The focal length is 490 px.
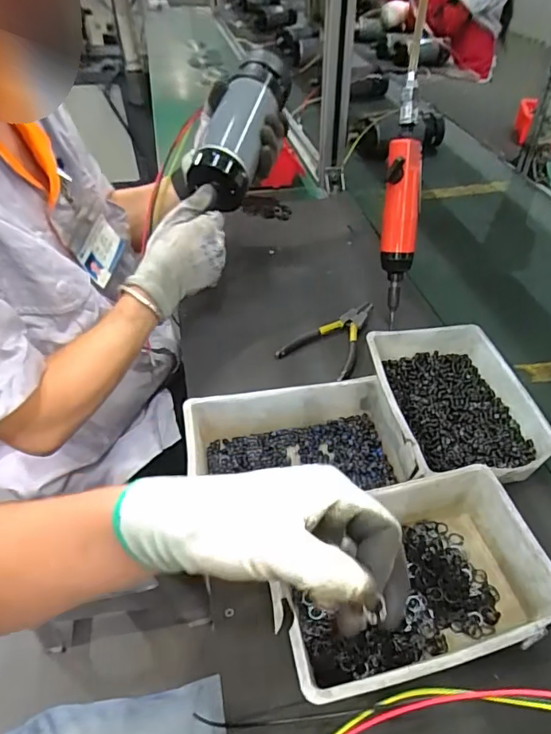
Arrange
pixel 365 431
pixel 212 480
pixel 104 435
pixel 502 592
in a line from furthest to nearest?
1. pixel 104 435
2. pixel 365 431
3. pixel 502 592
4. pixel 212 480

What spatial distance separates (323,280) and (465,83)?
1.545 metres

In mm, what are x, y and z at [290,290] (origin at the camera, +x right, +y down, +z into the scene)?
(24, -108, 750)

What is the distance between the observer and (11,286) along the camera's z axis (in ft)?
1.759

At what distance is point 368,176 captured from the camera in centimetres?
104.0

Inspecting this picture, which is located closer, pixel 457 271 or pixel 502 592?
pixel 502 592

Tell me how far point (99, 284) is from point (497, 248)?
65.3 cm

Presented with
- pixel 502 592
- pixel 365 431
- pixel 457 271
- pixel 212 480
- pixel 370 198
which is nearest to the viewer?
pixel 212 480

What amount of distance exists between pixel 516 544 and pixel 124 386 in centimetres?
52.6

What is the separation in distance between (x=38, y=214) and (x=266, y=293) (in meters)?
0.299

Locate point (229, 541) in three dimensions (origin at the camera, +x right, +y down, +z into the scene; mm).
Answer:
(-23, 91, 248)

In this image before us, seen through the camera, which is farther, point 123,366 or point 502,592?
point 123,366

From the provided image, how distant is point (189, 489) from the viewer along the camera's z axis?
284 millimetres

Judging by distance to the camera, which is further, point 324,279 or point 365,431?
point 324,279

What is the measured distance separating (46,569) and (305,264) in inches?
24.25

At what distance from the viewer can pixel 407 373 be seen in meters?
0.570

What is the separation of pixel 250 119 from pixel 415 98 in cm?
19.5

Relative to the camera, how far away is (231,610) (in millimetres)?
381

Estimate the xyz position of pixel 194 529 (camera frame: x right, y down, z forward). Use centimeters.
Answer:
(-4.3, 8.7, 25.8)

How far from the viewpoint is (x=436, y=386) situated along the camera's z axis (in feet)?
1.813

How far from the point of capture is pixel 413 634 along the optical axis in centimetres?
34.8

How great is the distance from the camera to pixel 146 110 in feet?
8.324

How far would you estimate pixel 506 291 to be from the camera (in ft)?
2.663
